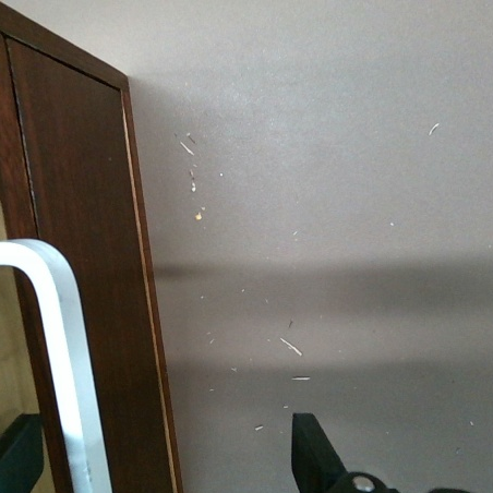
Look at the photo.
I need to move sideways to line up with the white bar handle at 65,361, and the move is 0.03 m to the left.
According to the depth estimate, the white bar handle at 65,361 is 0.13 m from the camera.
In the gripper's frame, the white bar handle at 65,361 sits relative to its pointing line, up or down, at 0.04 m up.
